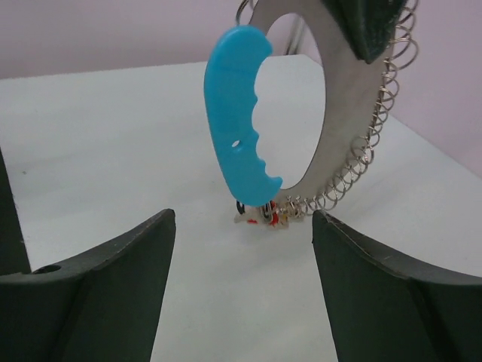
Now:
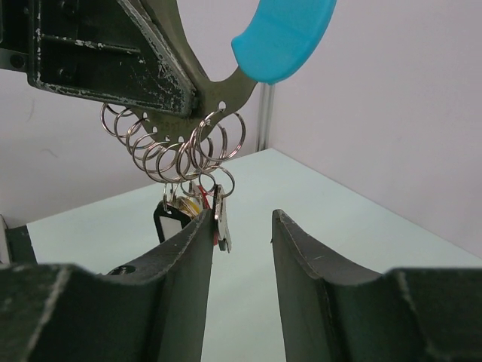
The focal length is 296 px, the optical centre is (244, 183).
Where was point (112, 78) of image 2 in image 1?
moved
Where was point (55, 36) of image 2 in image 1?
moved
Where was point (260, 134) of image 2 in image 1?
[292, 33]
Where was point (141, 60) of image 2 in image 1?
moved
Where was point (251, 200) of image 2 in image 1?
[278, 107]
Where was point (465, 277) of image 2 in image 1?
on the gripper
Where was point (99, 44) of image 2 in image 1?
moved
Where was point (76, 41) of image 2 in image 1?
moved
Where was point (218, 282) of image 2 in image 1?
hidden
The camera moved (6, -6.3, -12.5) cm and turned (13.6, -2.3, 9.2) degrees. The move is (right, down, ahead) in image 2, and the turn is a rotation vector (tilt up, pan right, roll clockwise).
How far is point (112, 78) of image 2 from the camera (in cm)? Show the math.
Match in image 1: it moved, so can't triangulate
Depth ≈ 13.9 cm
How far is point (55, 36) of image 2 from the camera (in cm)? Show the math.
Match in image 1: it moved, so can't triangulate
Depth ≈ 13.8 cm
